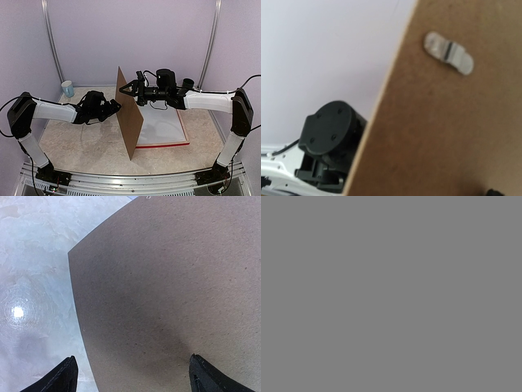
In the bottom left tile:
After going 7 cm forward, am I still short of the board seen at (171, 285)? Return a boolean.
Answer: false
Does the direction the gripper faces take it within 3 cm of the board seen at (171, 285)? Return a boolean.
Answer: false
